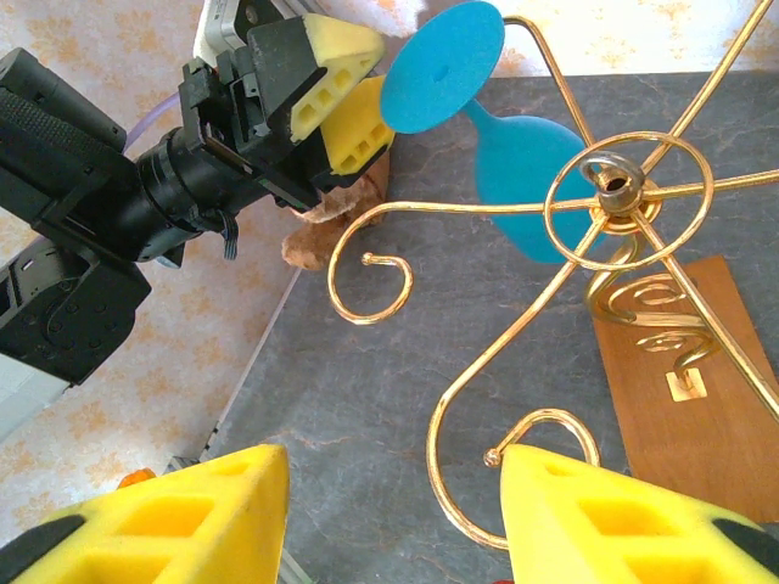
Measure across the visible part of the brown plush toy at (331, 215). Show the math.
Physical size ≈ 21.8 cm
Opposite edges: (289, 263), (388, 153)
Apparent size = √((388 - 289)² + (263 - 153)²) = 148 px
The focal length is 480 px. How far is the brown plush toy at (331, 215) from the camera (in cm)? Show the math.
Distance = focal length · physical size / apparent size = 480 · 21.8 / 148 = 70.7 cm
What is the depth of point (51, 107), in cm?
23.1
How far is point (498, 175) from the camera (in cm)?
28.6
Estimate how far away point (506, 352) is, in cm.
52.2
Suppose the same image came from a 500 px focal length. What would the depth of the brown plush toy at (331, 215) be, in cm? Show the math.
Distance = focal length · physical size / apparent size = 500 · 21.8 / 148 = 73.6 cm
